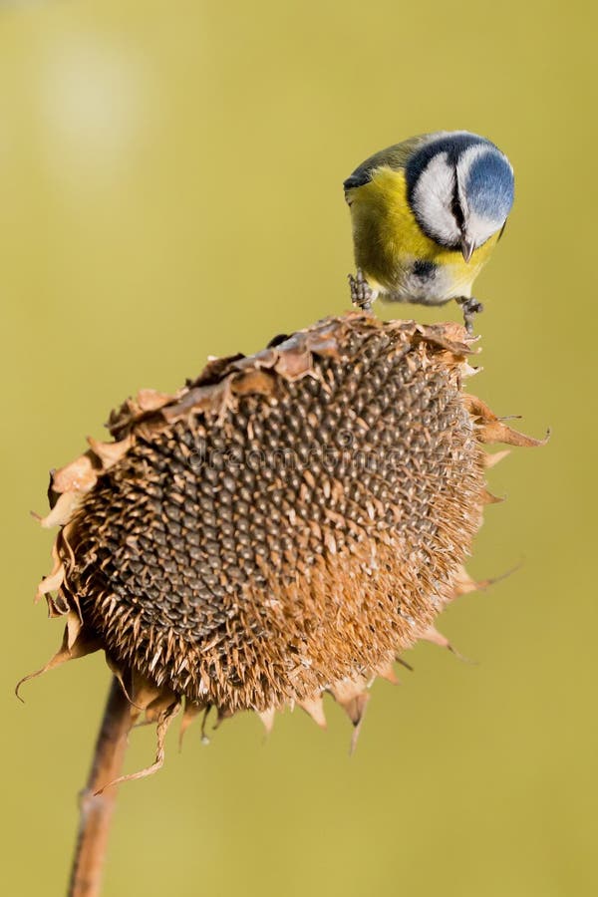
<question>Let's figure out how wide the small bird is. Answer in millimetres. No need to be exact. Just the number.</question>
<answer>53</answer>
